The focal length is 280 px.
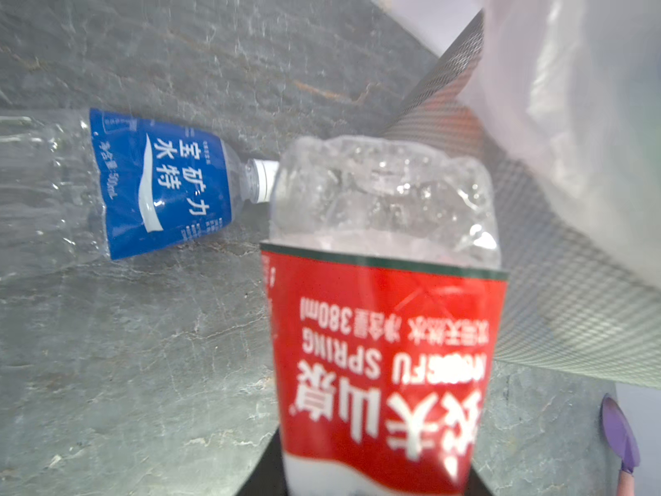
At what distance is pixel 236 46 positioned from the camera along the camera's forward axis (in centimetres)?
27.8

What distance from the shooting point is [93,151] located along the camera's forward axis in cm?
17.7

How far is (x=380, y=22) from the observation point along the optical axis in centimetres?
38.5

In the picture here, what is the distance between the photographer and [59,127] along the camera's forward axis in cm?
17.5

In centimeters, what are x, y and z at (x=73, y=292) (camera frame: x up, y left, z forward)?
(-2.6, 16.0, 19.3)

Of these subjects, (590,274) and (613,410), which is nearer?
(590,274)

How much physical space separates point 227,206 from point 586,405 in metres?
0.609

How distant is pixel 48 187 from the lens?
0.171m

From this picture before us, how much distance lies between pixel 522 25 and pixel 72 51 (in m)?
0.290

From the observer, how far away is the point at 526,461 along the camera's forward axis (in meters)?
0.337

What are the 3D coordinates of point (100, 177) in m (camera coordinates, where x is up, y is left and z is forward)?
(0.039, 0.133, 0.176)

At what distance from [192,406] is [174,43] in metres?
0.275

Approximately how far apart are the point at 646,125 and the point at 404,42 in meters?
0.435

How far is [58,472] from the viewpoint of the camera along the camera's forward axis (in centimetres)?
17.4

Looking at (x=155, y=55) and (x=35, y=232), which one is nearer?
(x=35, y=232)

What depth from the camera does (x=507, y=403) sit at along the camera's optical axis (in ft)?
1.127

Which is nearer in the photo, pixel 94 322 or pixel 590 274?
pixel 590 274
